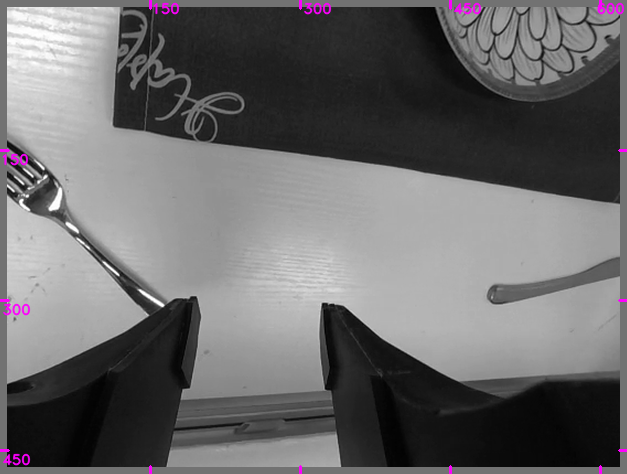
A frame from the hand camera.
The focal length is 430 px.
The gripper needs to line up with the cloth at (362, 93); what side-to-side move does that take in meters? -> Right by 0.063 metres.
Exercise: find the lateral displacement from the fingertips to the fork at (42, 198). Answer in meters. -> Left by 0.130 metres.
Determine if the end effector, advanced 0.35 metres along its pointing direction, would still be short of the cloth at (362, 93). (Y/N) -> N.
